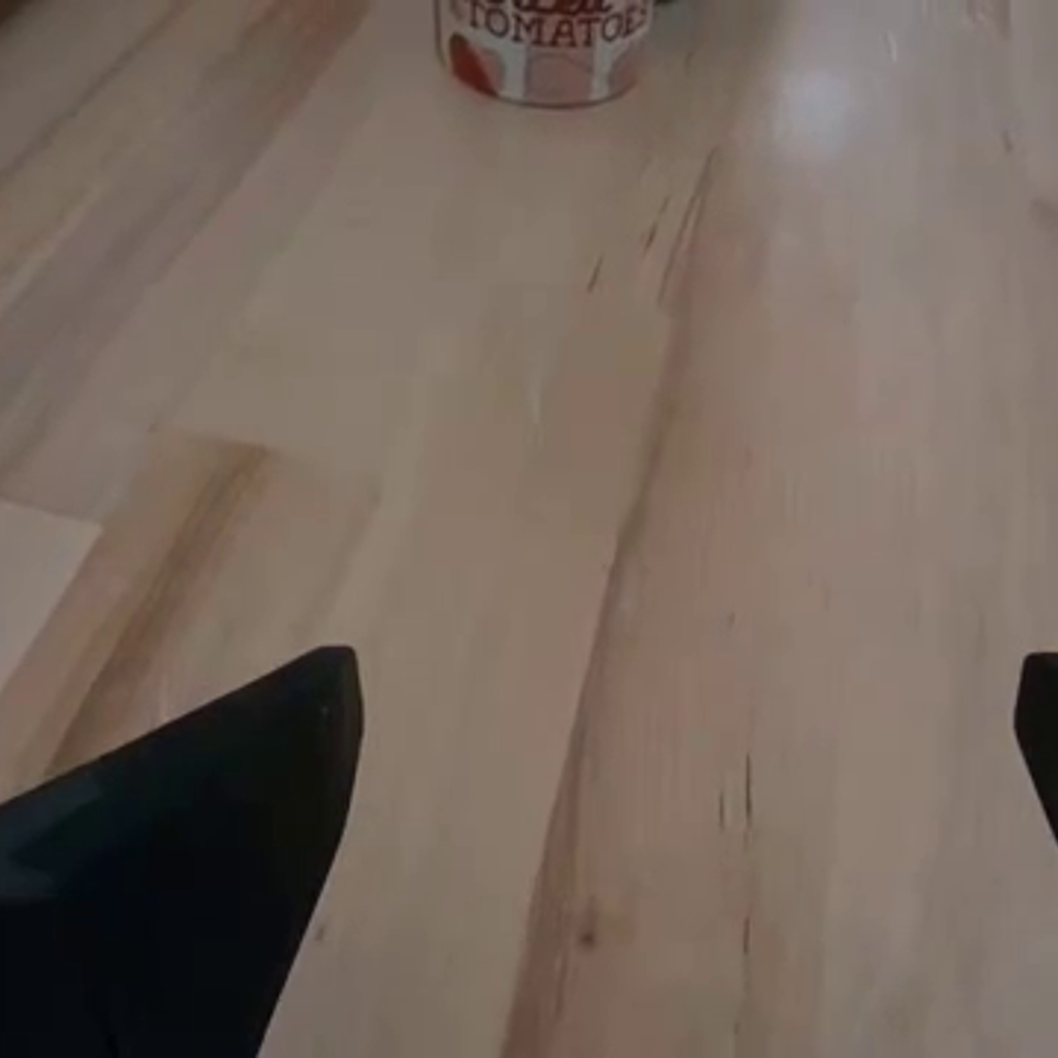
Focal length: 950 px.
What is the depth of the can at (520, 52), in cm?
27.1
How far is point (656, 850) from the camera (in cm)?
15.7
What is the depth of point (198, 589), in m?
0.173
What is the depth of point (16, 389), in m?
0.192
